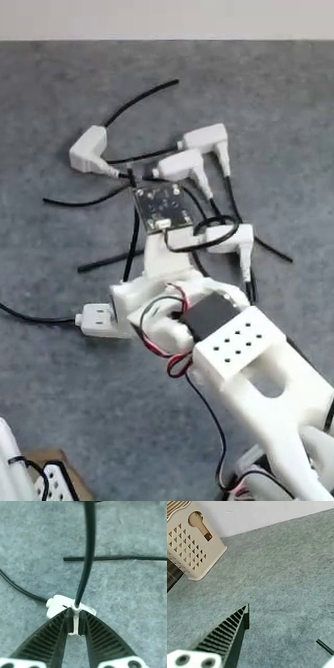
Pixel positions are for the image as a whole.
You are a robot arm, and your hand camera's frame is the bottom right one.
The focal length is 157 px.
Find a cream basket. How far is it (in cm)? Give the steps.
Position in the image: (187, 542)
Edge pixels: (168, 558), (211, 527)
Apparent size = sqrt((211 - 168)**2 + (558 - 527)**2) = 53 px
Real size ~ 13.6 cm
Depth = focal length * real size / apparent size = 157 * 13.6 / 53 = 40.3 cm
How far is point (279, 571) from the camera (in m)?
0.295
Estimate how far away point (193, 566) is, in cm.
39.2
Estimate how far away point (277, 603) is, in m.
0.244
